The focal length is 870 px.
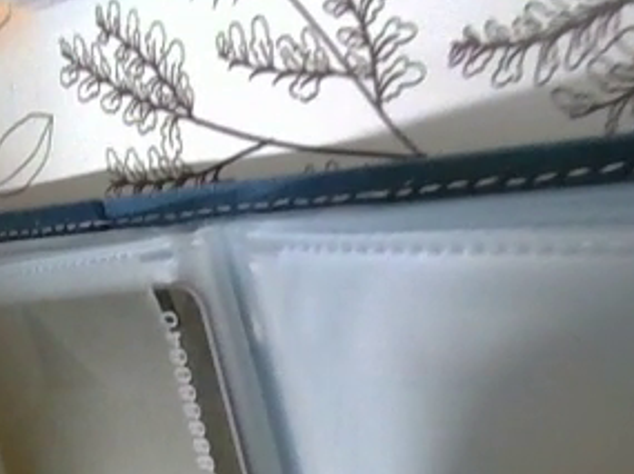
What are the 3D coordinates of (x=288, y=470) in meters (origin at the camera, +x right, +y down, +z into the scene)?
(-0.003, 0.026, 0.095)

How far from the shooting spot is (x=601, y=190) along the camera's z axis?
0.073 metres

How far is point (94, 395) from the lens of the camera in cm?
11.4

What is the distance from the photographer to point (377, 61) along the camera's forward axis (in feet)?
0.299

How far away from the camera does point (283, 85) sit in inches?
3.92

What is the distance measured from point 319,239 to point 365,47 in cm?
2.1

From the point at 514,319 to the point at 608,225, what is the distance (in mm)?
11

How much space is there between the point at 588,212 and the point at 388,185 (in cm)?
2.4

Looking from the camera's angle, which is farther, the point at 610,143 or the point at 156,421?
the point at 156,421

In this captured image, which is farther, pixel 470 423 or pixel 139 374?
pixel 139 374

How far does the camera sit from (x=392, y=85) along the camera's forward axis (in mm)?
91

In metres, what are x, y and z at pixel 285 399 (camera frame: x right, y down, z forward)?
(-0.003, 0.017, 0.093)

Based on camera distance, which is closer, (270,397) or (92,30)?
(270,397)

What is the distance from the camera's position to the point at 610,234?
0.218ft

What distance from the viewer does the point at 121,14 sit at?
0.114 meters

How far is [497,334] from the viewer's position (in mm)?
73

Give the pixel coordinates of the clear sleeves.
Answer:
(526, 412)
